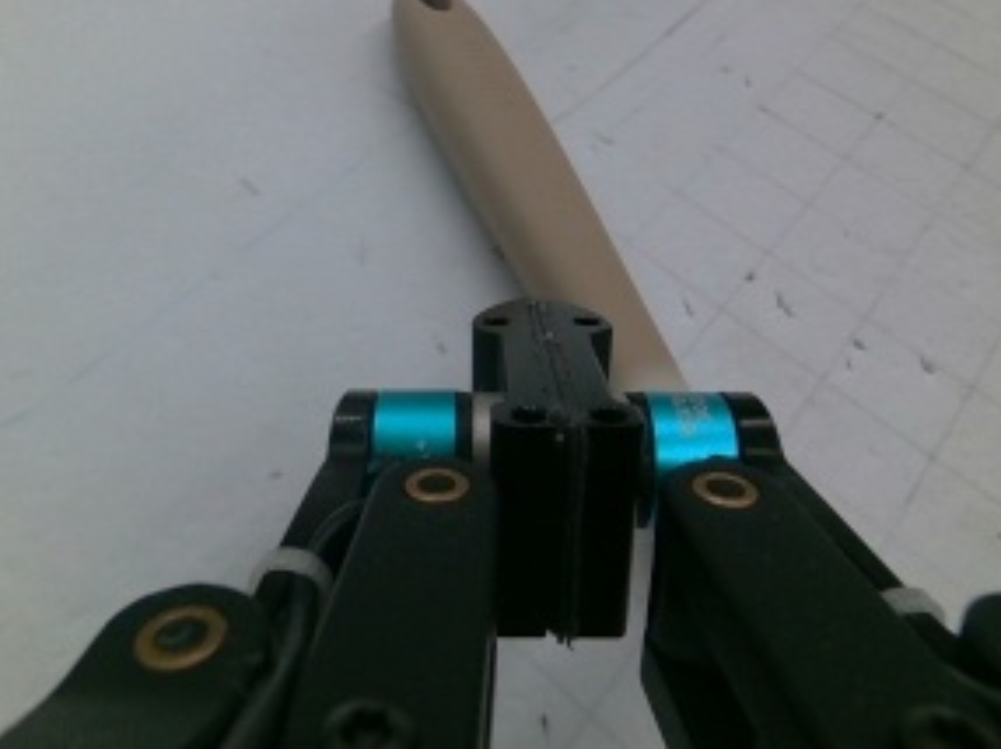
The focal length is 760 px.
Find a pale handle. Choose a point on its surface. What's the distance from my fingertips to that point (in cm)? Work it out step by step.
Where the fingertips would meet: at (527, 378), depth ≈ 11.4 cm
Pale handle: at (491, 127), depth ≈ 15.8 cm
Ahead = object depth - fingertip depth = 15.8 - 11.4 = 4.4 cm
Right of the fingertips ≈ -0.4 cm
Down from the fingertips ≈ -4.9 cm
Straight-line distance = √(ahead² + right² + down²) = √(4.4² + (-0.4)² + (-4.9)²) = 6.6 cm
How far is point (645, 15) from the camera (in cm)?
20.4
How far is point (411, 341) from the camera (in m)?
0.148
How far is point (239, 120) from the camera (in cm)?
17.5
